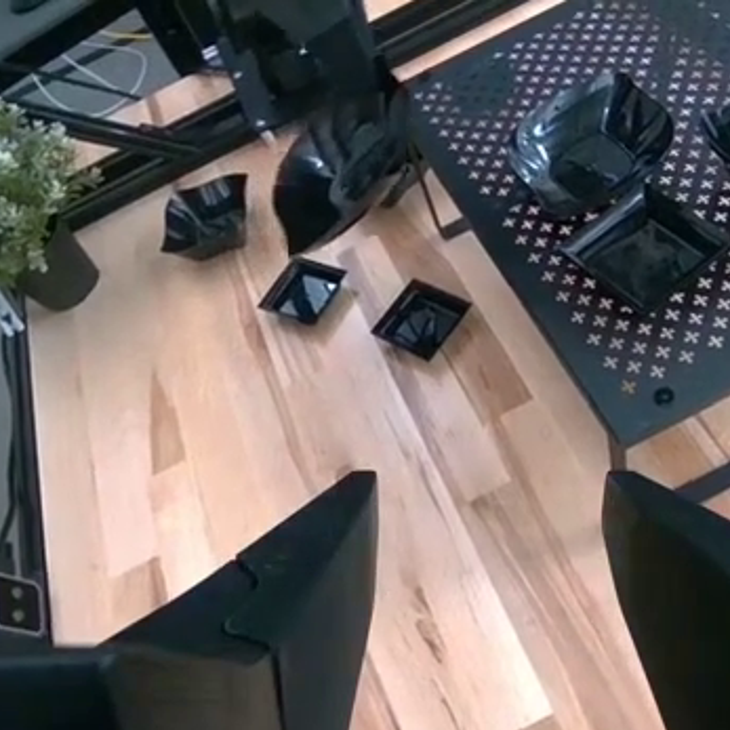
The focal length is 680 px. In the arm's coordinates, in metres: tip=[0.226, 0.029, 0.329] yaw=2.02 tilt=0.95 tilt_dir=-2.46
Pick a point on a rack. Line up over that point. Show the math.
Rack: at (670, 362)
Going straight down, the gripper lands at: (637, 714)
Gap right in the picture ~ 0.044 m
Gap up in the picture ~ 0.137 m
Picture right, in the arm's axes = (cos(yaw), sin(yaw)) = (cos(2.02), sin(2.02)) = (-0.434, 0.901)
Picture up, in the arm's axes = (-sin(yaw), cos(yaw)) = (-0.901, -0.434)
Move = gap right * picture right + gap up * picture up = 0.044 * (-0.434, 0.901) + 0.137 * (-0.901, -0.434) = (-0.143, -0.020) m
New position = tip + move = (0.226, 0.029) + (-0.143, -0.020) = (0.083, 0.009) m
Length of the move = sqrt((-0.143)**2 + (-0.020)**2) = 0.144 m
Lined up already (within 0.02 m)? 0.144 >= 0.02, so no
